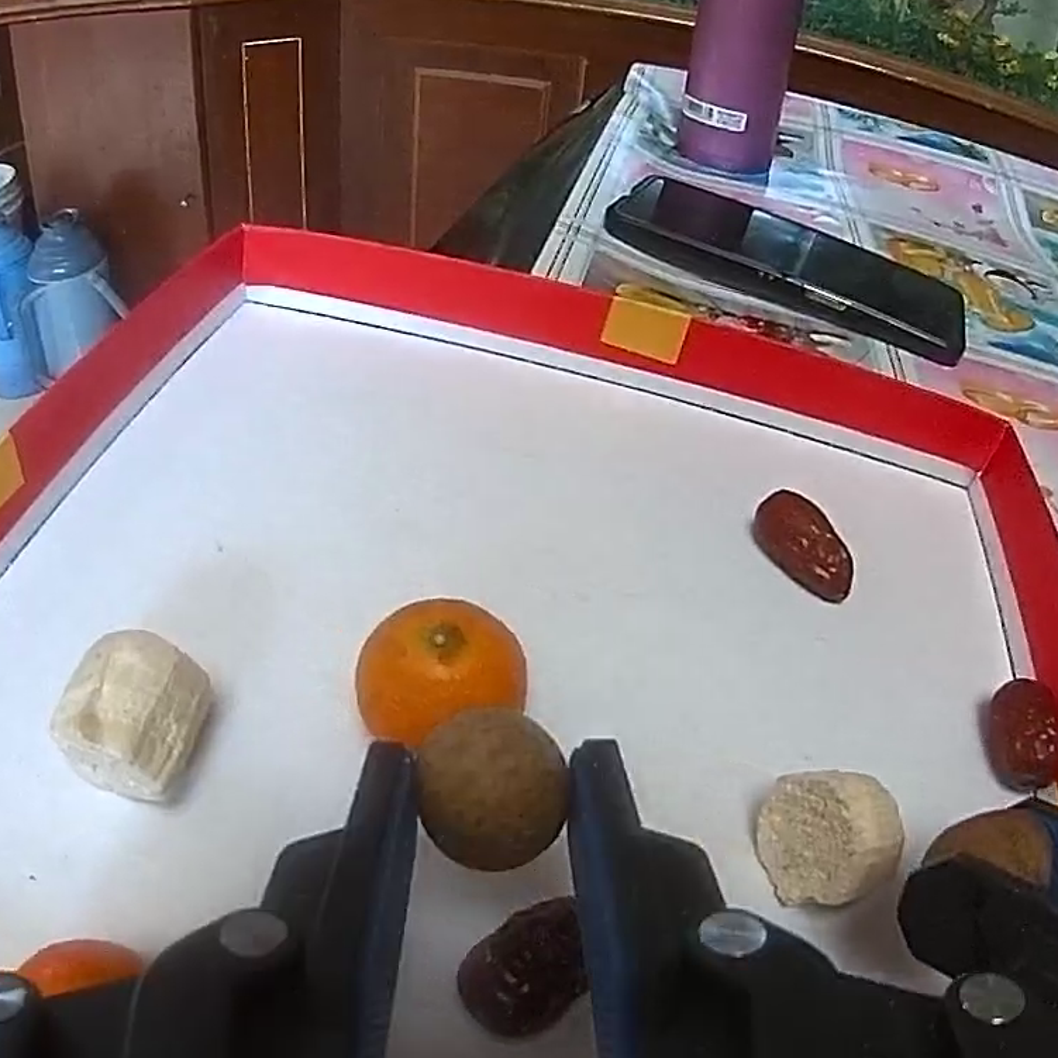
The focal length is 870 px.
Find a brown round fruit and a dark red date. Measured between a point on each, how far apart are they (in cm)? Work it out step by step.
Brown round fruit: at (490, 789), depth ≈ 11.1 cm
Dark red date: at (523, 965), depth ≈ 12.2 cm
Difference in the image plane ≈ 3.3 cm
Depth difference = 12.2 - 11.1 = 1.1 cm
Distance = √(difference in the image plane² + depth difference²) = √(3.3² + 1.1²) = 3.5 cm
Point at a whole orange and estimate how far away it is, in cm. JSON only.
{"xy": [441, 674], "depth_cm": 14.5}
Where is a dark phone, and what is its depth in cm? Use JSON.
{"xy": [783, 265], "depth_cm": 35.0}
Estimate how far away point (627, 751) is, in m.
0.17
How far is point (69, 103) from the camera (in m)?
1.27
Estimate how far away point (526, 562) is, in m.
0.21
